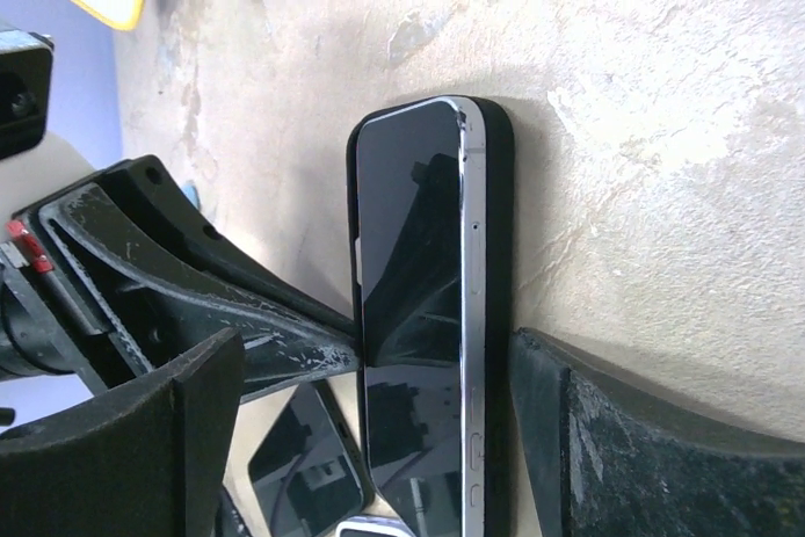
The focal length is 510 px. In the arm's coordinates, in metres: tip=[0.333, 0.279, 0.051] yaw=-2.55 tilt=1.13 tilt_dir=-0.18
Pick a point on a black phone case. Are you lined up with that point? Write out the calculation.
Black phone case: at (499, 132)
Spot straight below the gripper: (427, 327)
Gap right in the picture ≈ 0.020 m
Gap up in the picture ≈ 0.058 m
Picture right, in the arm's axes = (cos(yaw), sin(yaw)) = (cos(-2.55), sin(-2.55)) = (-0.830, -0.558)
Picture up, in the arm's axes = (-sin(yaw), cos(yaw)) = (0.558, -0.830)
Move = gap right · picture right + gap up · picture up = 0.020 · (-0.830, -0.558) + 0.058 · (0.558, -0.830) = (0.016, -0.059) m
Goal = tip + move = (0.333, 0.279) + (0.016, -0.059) = (0.349, 0.220) m
Distance to move = √(0.016² + (-0.059)²) = 0.061 m
Lined up (within 0.02 m)? 0.061 ≥ 0.02, so no
